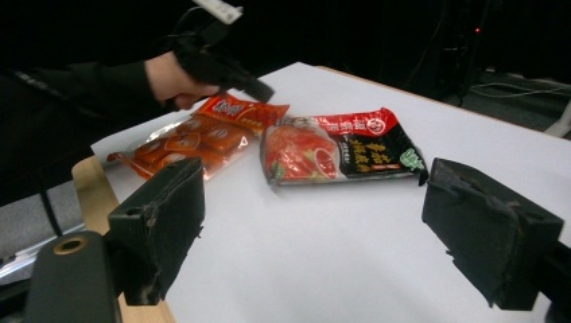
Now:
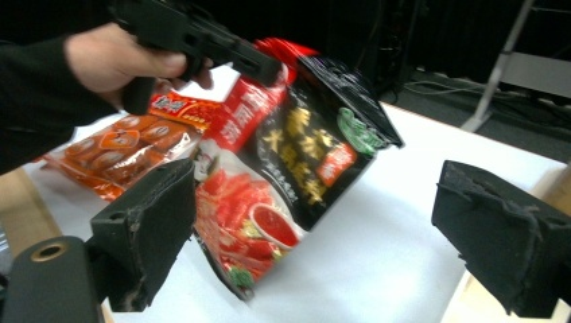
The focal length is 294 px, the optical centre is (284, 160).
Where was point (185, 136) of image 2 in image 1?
[243, 139]
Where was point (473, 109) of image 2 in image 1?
[558, 114]
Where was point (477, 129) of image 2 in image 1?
[562, 137]
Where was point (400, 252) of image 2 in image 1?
hidden
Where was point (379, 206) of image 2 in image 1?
hidden
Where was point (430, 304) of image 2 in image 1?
out of view
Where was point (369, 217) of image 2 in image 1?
hidden
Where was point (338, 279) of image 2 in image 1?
[404, 298]
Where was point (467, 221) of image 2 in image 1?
on the gripper
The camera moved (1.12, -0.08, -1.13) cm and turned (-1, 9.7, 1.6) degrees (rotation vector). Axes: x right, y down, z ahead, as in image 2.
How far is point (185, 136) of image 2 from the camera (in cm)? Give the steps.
Match in image 1: (243, 139)
Lens distortion: small
Without the rotation = (243, 139) rotated by (1, -9.7, -1.6) degrees = (190, 135)
Shift in x = 190 - 185 = 5 px, too small to triangulate
Depth by eye ≈ 44.8 cm
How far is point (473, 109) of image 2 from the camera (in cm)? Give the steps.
Match in image 1: (558, 114)
Lens distortion: small
Without the rotation = (558, 114) rotated by (1, -9.7, -1.6) degrees = (476, 109)
Shift in x = 476 - 473 = 3 px, too small to triangulate
Depth by eye ≈ 171.8 cm
